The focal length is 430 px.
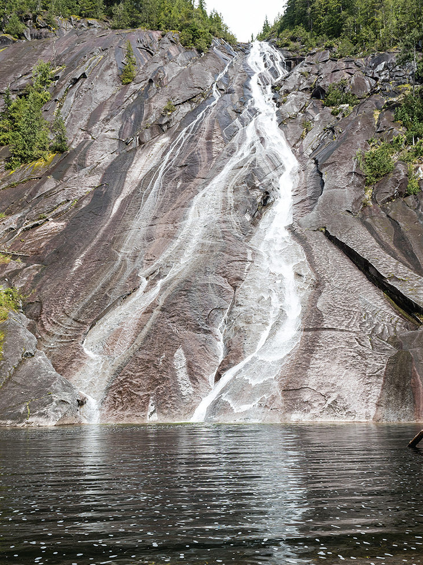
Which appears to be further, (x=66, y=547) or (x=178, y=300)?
(x=178, y=300)

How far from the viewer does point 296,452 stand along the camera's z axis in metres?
12.2

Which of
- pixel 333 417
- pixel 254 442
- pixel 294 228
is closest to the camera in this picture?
pixel 254 442

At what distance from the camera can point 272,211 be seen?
42858mm

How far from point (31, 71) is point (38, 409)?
6315 centimetres

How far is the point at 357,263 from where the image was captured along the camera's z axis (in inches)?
1291

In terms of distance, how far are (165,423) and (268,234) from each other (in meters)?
21.1

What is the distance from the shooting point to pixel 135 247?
3871 centimetres

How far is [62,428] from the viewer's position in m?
21.9

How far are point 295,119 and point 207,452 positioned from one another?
5219cm

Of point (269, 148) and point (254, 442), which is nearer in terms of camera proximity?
point (254, 442)

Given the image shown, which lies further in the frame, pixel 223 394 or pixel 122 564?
pixel 223 394

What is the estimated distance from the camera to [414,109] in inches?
1938

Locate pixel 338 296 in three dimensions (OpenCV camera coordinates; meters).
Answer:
(8.82, 0.98, 29.62)

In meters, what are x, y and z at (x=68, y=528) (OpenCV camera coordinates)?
(-1.95, 3.34, 5.80)

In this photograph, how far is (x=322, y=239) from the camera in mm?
36037

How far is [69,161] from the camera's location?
52047 millimetres

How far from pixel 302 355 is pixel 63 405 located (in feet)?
46.9

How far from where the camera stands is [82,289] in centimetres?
3459

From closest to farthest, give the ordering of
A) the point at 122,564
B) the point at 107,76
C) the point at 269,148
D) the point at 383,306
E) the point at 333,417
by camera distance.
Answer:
the point at 122,564 → the point at 333,417 → the point at 383,306 → the point at 269,148 → the point at 107,76

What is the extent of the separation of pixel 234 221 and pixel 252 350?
1561cm

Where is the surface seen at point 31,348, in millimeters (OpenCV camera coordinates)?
(-11647, 4291, 27579)

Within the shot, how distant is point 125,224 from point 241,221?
37.7 feet
